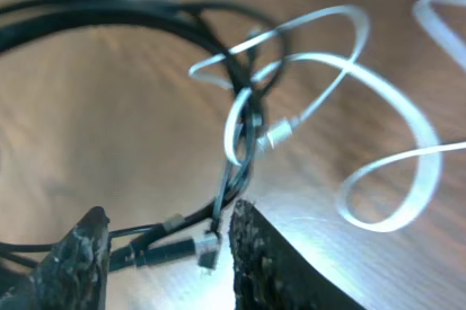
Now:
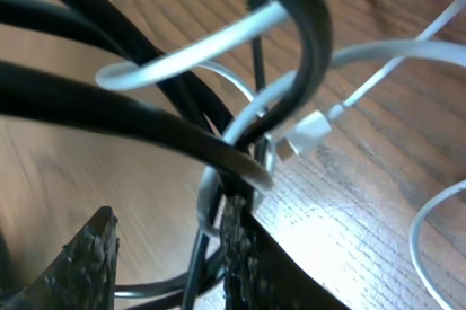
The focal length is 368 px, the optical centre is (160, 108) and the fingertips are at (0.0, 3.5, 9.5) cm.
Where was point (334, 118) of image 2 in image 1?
[295, 127]
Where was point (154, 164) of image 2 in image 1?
[161, 179]
